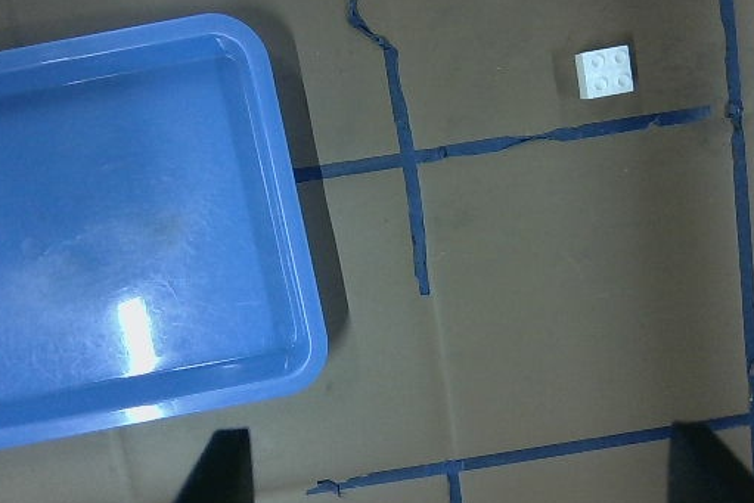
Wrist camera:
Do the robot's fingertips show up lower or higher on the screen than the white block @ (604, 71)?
In the shot, the robot's fingertips appear lower than the white block @ (604, 71).

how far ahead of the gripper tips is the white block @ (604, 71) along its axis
For the fingertips to be even with the white block @ (604, 71), the arm must advance 0.318 meters.

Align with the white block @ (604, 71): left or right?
Aligning the TCP with the white block @ (604, 71) requires a shift to the right.

